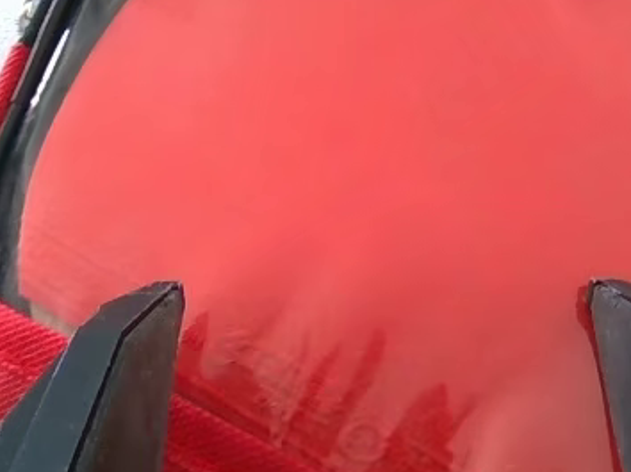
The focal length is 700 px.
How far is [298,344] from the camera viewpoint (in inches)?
5.11

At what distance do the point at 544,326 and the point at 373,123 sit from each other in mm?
52

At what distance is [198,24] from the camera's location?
0.155 m

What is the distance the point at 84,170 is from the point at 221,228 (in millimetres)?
33

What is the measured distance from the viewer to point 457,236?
13.3cm

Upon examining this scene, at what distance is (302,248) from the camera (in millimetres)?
136

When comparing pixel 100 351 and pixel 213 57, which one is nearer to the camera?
pixel 100 351

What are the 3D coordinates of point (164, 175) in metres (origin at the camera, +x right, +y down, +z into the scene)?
(-0.031, -0.012, 0.144)

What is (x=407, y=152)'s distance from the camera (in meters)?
0.140

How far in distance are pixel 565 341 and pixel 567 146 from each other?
38 mm

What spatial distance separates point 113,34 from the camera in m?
0.156

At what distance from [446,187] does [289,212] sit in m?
0.031

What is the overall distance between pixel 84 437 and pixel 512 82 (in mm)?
106

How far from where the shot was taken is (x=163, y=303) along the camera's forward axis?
0.368ft

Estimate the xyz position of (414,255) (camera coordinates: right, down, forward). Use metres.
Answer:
(0.019, 0.004, 0.133)

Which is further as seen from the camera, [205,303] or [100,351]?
[205,303]

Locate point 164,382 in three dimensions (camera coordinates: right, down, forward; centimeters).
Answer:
(-2.4, 2.3, 11.0)

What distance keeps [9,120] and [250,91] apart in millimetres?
53

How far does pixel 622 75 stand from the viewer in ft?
0.461

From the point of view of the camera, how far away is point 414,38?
149mm

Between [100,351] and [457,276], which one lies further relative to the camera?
[457,276]
